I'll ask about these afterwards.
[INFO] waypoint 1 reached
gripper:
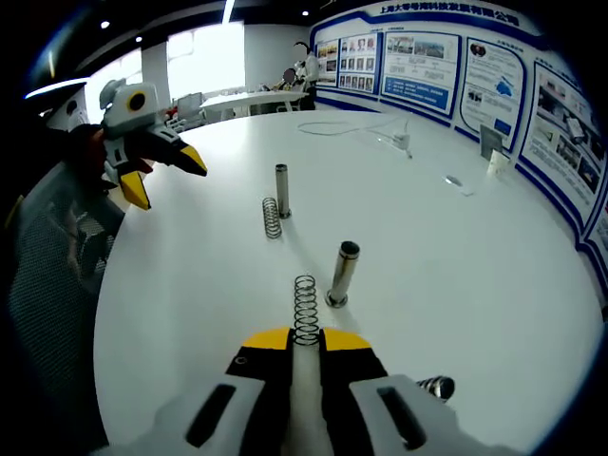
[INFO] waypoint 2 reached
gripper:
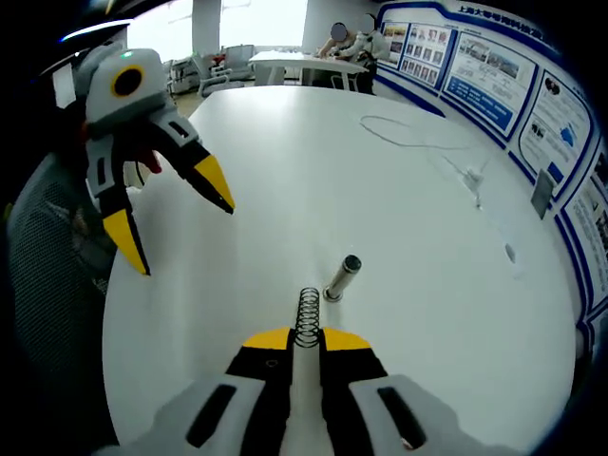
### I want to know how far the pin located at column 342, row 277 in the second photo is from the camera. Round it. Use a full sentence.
From the lens, the pin located at column 342, row 277 in the second photo is about 12 centimetres away.

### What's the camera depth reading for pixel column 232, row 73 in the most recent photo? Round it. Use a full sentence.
The depth of pixel column 232, row 73 in the most recent photo is 193 centimetres.

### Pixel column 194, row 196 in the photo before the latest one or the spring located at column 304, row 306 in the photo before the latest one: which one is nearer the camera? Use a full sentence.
Of pixel column 194, row 196 in the photo before the latest one and the spring located at column 304, row 306 in the photo before the latest one, nearest the camera position is the spring located at column 304, row 306 in the photo before the latest one.

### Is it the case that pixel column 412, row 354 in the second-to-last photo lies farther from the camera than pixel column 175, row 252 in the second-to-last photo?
No.

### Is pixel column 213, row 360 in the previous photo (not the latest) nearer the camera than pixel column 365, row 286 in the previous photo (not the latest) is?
Yes.

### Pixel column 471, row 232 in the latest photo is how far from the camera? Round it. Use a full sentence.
From the lens, pixel column 471, row 232 in the latest photo is about 23 centimetres away.

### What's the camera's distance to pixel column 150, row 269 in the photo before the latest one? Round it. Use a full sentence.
Measured from the camera, pixel column 150, row 269 in the photo before the latest one is 16 centimetres away.

